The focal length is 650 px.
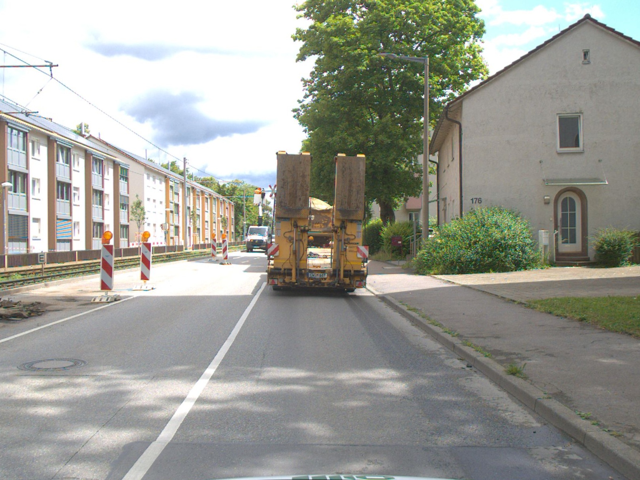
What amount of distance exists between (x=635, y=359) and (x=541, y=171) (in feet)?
59.1

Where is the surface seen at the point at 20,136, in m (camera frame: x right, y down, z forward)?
(-19.14, -6.32, 40.90)

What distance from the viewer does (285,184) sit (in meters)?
15.7

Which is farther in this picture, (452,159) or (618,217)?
(452,159)

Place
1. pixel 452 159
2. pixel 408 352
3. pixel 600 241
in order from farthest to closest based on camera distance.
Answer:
1. pixel 452 159
2. pixel 600 241
3. pixel 408 352

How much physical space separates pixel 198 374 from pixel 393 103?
3369 centimetres

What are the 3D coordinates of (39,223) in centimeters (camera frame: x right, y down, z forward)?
(-1959, -107, 4471)

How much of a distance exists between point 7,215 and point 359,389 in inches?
1494

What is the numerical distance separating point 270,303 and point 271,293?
76.0 inches

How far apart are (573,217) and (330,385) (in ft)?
66.0

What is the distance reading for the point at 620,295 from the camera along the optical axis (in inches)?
517

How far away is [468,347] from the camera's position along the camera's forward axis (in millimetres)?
8577

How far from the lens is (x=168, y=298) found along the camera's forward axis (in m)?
15.8

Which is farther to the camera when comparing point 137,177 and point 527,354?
point 137,177

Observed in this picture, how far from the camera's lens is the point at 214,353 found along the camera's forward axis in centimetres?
853

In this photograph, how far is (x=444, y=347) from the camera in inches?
365

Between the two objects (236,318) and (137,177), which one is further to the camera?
(137,177)

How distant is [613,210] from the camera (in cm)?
2402

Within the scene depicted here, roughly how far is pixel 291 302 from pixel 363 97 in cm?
2618

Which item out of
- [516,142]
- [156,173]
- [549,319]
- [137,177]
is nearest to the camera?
[549,319]

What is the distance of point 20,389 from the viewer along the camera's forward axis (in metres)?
6.48

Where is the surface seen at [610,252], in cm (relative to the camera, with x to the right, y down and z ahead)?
(1001, 42, 2245)

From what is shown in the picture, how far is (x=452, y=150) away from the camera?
29.6m
